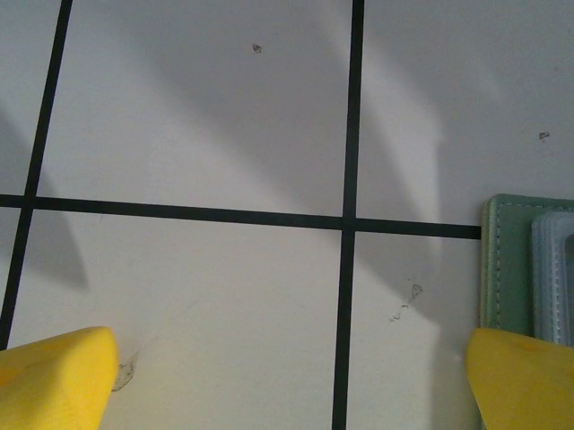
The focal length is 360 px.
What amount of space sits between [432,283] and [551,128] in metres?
0.061

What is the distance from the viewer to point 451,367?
0.098 m

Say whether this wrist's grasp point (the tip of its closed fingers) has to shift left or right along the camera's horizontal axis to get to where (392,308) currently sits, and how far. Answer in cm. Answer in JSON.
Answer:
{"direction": "right", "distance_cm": 2.9}

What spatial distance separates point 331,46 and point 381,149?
0.038 meters

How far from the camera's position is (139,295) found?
0.343 feet

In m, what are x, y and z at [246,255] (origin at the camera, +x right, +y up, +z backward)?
(-0.012, -0.011, -0.105)

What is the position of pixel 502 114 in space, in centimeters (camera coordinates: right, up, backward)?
(6.8, 3.2, -10.9)

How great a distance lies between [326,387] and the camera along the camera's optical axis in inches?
3.88

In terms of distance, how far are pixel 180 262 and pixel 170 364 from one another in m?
0.029

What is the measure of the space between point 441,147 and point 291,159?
1.83 inches

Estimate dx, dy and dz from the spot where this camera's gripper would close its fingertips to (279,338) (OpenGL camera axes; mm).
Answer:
(-3, 0, -8)

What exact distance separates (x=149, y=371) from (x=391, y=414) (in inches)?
2.72

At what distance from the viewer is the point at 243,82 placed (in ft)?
0.375

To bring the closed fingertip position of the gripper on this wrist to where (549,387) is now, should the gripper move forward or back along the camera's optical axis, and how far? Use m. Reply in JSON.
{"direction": "back", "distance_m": 0.028}

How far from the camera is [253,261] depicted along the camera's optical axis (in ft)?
0.344

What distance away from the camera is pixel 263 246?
0.346 ft

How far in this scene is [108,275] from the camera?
0.106 metres

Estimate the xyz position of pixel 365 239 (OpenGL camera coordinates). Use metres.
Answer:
(0.024, -0.007, -0.105)

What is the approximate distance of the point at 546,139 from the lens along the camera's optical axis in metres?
0.107

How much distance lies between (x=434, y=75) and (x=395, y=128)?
0.073ft

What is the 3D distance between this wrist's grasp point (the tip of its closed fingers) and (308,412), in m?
0.021

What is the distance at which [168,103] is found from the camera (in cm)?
11.4
